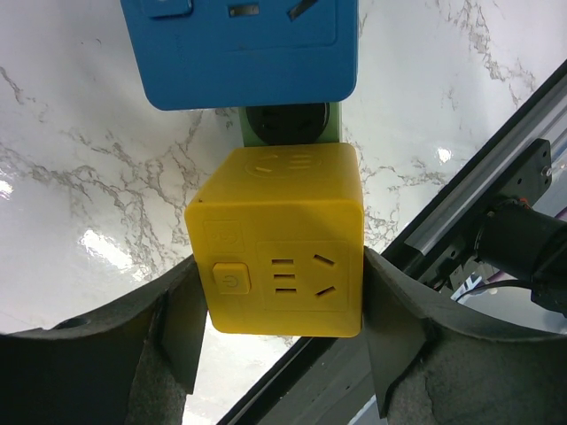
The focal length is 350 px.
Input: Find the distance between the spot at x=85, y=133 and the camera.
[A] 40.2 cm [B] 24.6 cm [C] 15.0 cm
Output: C
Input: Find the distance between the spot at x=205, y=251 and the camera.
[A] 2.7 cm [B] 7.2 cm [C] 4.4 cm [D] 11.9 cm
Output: D
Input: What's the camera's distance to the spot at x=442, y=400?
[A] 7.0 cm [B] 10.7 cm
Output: A
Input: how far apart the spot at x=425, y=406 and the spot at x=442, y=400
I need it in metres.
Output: 0.010 m.
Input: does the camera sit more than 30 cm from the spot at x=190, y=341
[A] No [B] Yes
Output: A
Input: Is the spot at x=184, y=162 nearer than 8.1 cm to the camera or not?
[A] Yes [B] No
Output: B
